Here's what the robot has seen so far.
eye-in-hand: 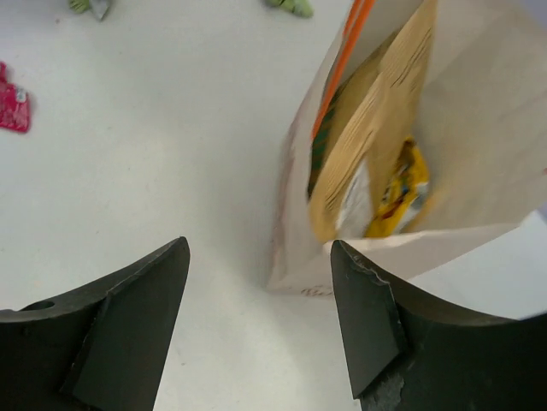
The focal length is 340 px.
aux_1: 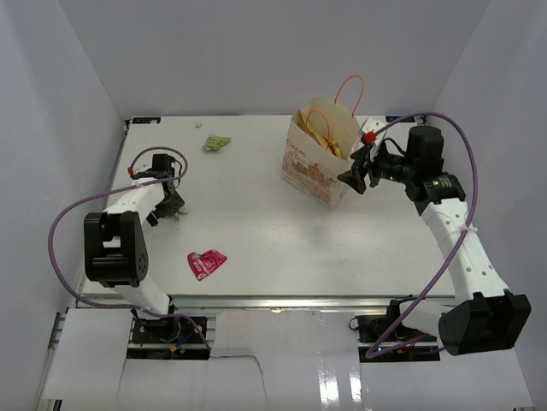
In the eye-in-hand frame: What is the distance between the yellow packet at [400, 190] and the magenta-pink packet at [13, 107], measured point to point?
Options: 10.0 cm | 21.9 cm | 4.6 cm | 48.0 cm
48.0 cm
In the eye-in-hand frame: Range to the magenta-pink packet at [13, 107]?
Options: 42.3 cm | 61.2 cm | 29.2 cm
42.3 cm
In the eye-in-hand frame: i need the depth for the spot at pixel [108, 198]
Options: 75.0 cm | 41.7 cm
41.7 cm
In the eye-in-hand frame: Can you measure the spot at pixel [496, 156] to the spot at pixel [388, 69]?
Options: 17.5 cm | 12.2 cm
12.2 cm
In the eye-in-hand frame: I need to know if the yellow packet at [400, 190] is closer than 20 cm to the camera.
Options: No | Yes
No
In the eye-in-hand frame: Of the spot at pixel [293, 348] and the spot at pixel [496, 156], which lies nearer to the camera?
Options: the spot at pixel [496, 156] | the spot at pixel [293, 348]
the spot at pixel [496, 156]
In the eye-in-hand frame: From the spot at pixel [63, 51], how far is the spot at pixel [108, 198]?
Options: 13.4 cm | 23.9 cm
23.9 cm
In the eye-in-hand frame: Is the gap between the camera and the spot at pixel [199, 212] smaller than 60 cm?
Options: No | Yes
Yes
